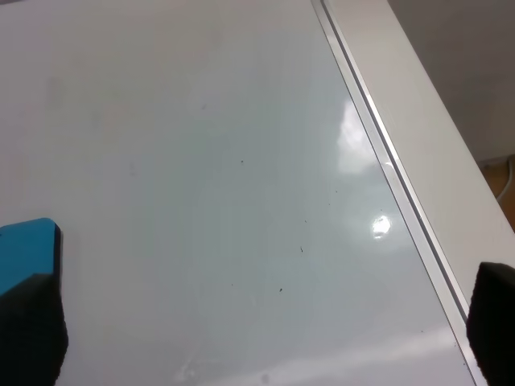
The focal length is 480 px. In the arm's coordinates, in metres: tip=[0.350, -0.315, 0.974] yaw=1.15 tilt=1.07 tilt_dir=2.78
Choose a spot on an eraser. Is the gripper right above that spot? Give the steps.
Eraser: at (28, 250)
Going straight down, the gripper lands: below the picture
Gap right in the picture ≈ -0.206 m
Gap up in the picture ≈ 0.160 m
Picture right, in the arm's axes = (cos(yaw), sin(yaw)) = (cos(1.15), sin(1.15)) = (0.408, 0.913)
Picture up, in the arm's axes = (-sin(yaw), cos(yaw)) = (-0.913, 0.408)
Move = gap right × picture right + gap up × picture up = -0.206 × (0.408, 0.913) + 0.160 × (-0.913, 0.408) = (-0.230, -0.123) m
Target = tip + move = (0.350, -0.315) + (-0.230, -0.123) = (0.120, -0.438) m
Length of the move = √((-0.230)² + (-0.123)²) = 0.261 m
Lined up (within 0.02 m)? 0.261 ≥ 0.02, so no
